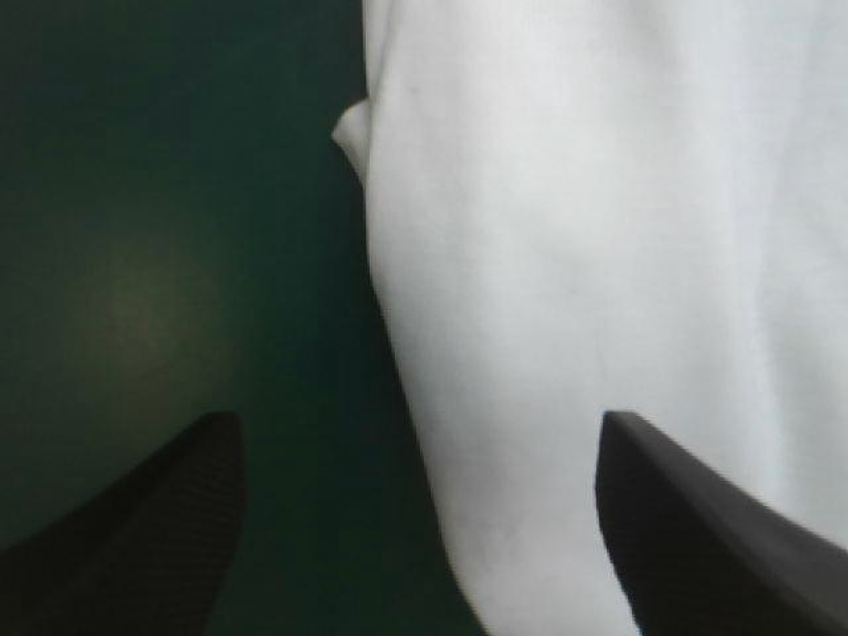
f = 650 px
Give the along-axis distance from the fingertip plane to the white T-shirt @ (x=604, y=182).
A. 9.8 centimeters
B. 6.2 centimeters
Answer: B
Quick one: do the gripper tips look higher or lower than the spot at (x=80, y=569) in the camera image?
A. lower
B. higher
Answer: B
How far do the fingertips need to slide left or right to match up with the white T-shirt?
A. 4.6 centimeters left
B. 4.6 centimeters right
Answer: B
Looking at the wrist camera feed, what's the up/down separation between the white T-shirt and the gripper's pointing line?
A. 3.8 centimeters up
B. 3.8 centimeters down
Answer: A
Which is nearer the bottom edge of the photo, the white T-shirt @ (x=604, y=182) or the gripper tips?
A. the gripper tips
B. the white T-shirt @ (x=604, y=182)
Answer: A
